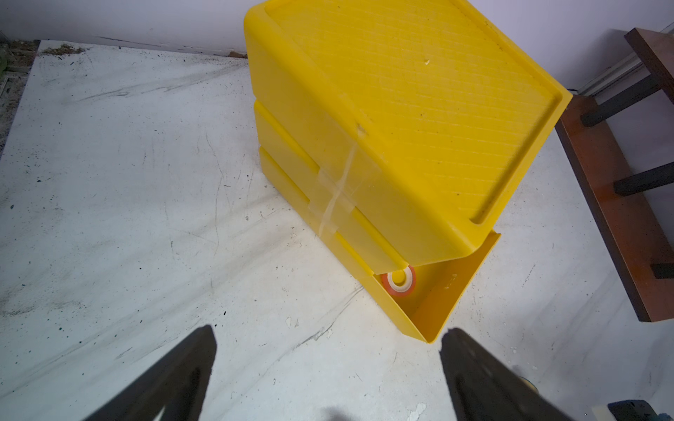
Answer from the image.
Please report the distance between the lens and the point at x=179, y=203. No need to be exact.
0.33 meters.
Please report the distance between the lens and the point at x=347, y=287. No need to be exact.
0.34 meters.
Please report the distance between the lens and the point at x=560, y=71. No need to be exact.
0.54 meters.
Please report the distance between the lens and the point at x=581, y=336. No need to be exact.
0.39 meters.
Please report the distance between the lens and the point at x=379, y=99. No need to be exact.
0.16 meters.
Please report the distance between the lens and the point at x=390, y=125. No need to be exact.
0.16 meters.
